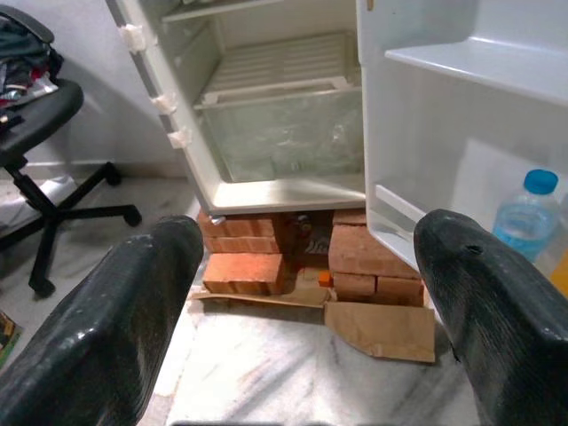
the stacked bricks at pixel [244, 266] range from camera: 978 mm
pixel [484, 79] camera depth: 359 mm
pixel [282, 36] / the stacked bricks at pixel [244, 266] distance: 609 mm
